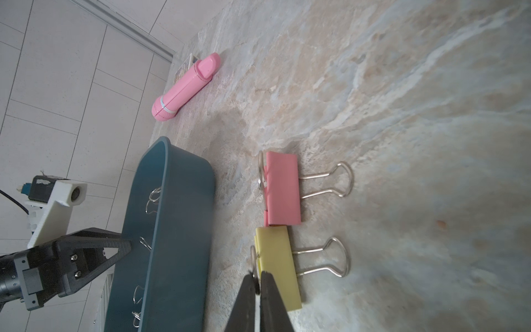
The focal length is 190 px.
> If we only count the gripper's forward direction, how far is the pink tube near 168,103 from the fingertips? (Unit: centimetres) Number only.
33.0
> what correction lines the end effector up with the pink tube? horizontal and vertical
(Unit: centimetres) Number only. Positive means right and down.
(-18.1, -4.3)
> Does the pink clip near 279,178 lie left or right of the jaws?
right
